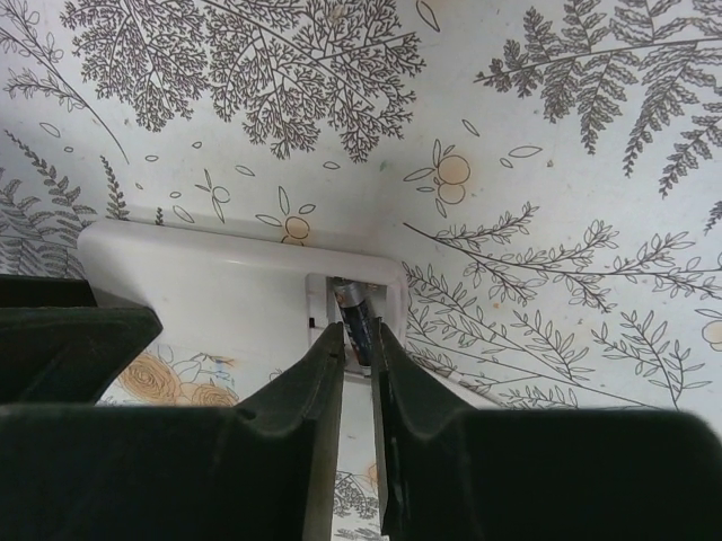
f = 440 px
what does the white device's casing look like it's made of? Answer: smooth white plastic
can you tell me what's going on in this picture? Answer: black gripper fingers are at a dark battery in the open compartment of a white device, on a pale surface printed with leaves and flowers.
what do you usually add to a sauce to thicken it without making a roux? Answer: a cornstarch slurry
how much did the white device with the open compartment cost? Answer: i can't tell its price from a photo.
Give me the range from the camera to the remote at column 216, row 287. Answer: 168 mm from the camera.
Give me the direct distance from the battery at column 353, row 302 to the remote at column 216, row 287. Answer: roughly 53 mm
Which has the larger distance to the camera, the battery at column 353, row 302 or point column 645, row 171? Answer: The battery at column 353, row 302, it's more distant.
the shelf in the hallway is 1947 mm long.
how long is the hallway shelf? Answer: 1947 mm
